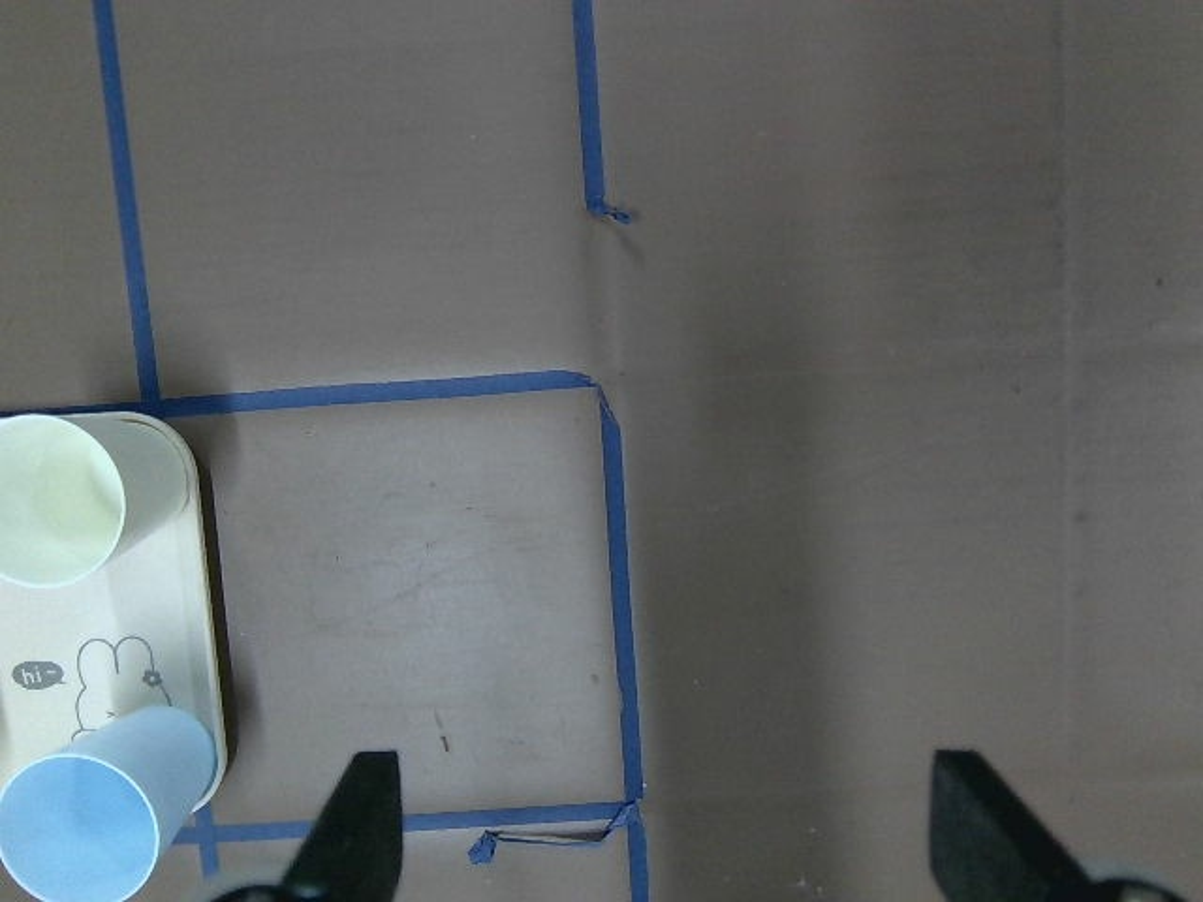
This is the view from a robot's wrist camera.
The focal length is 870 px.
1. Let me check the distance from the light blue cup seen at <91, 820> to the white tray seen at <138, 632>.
about 9.6 centimeters
